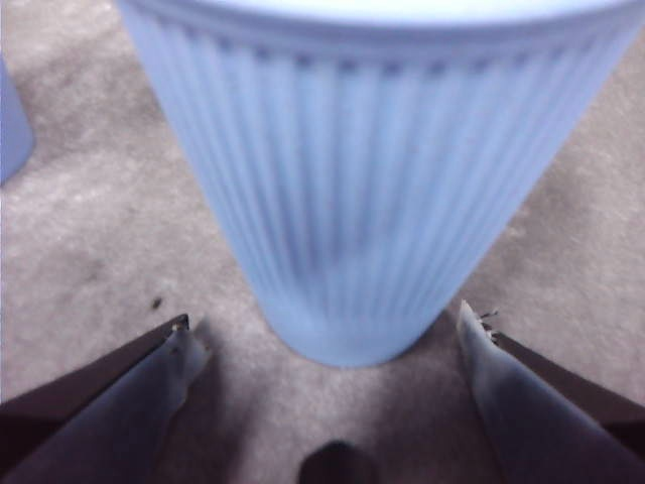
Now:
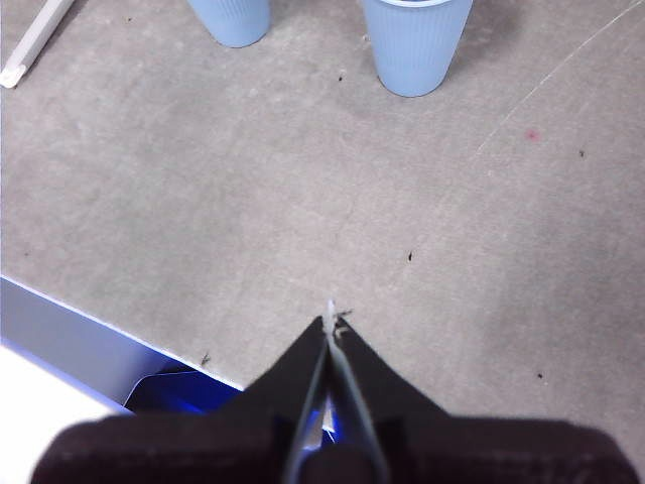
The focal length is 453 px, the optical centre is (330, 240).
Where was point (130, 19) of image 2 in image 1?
out of view
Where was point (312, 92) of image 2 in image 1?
[67, 338]
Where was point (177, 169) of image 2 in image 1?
out of view
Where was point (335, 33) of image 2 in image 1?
[169, 194]
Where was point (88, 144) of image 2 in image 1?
out of view
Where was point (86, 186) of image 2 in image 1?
out of view
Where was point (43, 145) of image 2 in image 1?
out of view
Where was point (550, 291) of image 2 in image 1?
out of view
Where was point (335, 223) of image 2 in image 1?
out of view
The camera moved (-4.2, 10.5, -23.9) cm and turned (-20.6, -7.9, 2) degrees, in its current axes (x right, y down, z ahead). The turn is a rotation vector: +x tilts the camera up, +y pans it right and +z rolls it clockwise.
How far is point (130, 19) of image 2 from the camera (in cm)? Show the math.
Same point in image 1: out of view, so can't triangulate
Estimated depth ≈ 43.0 cm
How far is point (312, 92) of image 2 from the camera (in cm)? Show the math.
Same point in image 1: (67, 338)
Lens distortion: small
Without the rotation = (67, 338) rotated by (20.6, 7.9, -2) degrees = (149, 179)
Parallax in x = 149 - 312 = -163 px
Pixels from centre = 149 - 330 = -181 px
Depth = (focal length · move right - pixels from centre · move ahead) / parallax = (453 · (-4.2) - (-181) · (-23.9)) / (-163) = (-1902.6 - 4325.9) / (-163) = -6228.5 / (-163) = 38.2 cm
